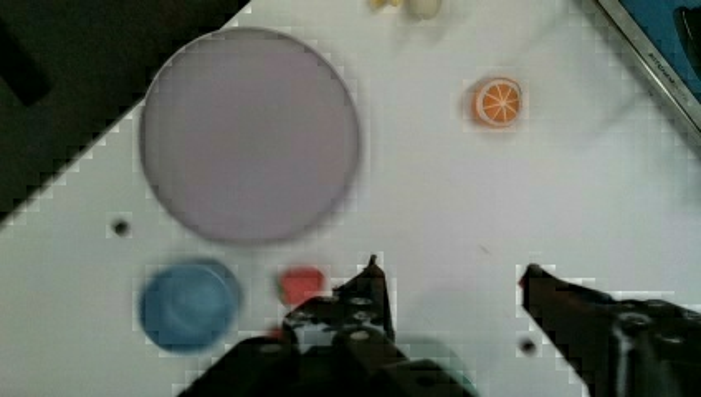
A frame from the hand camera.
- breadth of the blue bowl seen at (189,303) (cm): 11.0
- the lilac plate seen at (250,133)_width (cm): 24.4
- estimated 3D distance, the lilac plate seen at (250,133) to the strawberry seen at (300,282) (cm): 17.8
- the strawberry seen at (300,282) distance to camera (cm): 58.3
